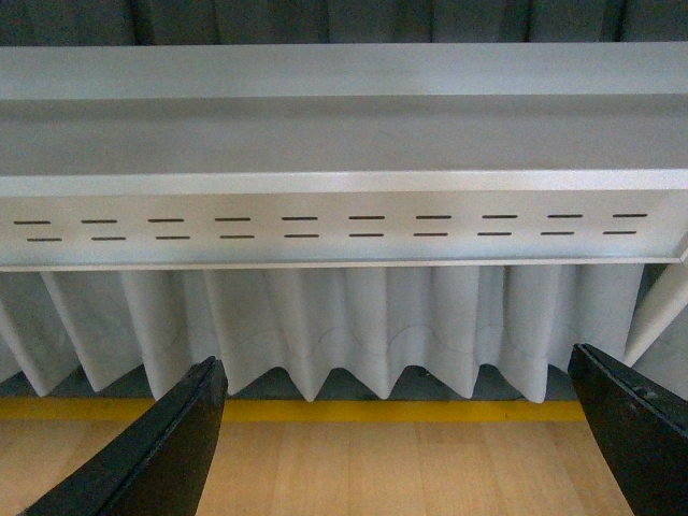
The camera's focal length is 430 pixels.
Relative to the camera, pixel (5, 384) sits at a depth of 74 cm.
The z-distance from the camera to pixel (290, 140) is 47 cm.
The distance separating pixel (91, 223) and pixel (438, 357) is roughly 58 cm.
